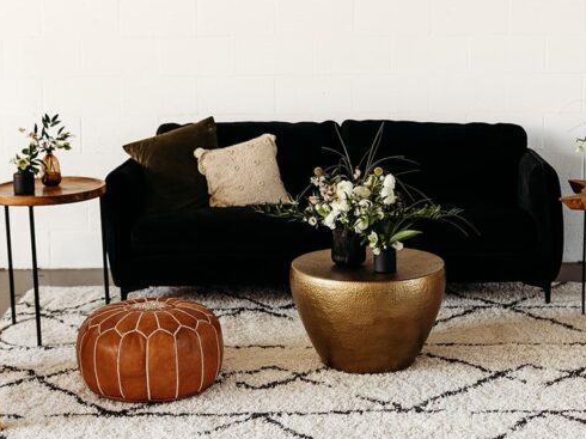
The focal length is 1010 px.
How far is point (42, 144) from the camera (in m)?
4.508
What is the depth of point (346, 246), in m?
3.893
